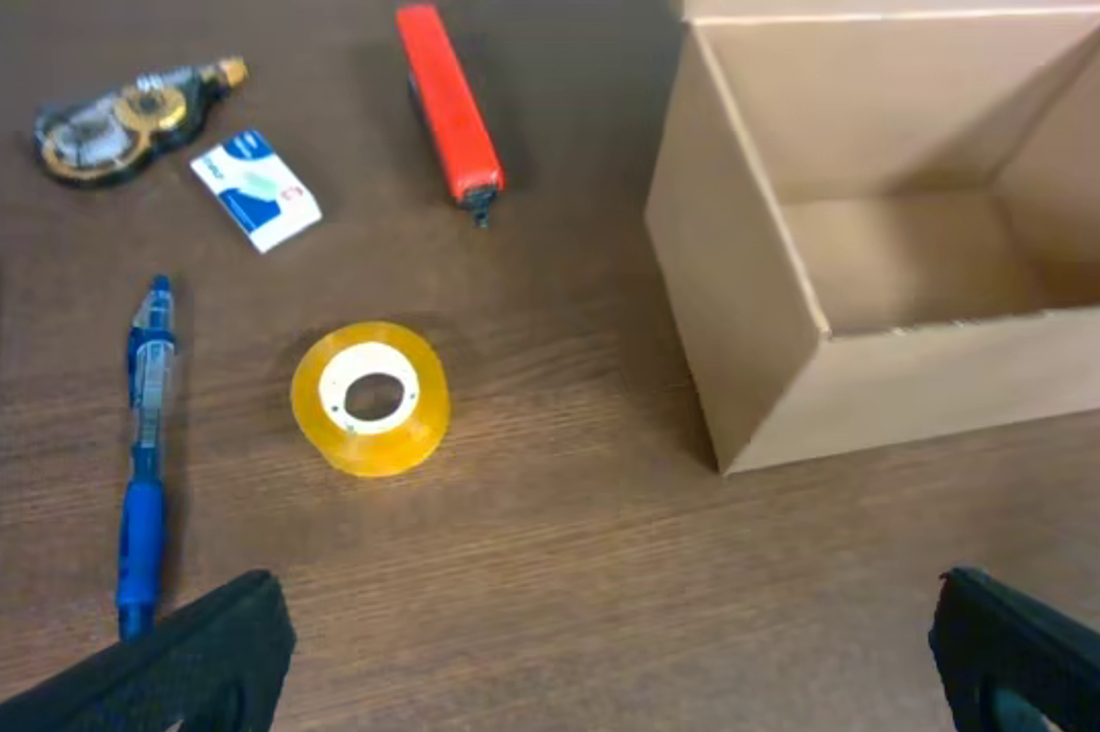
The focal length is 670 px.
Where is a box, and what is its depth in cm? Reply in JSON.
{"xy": [272, 205], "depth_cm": 27.4}
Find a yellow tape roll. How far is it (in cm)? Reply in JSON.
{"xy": [371, 448], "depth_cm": 23.1}
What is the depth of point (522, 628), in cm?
22.4
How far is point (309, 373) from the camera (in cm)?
23.8
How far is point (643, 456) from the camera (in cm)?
25.8
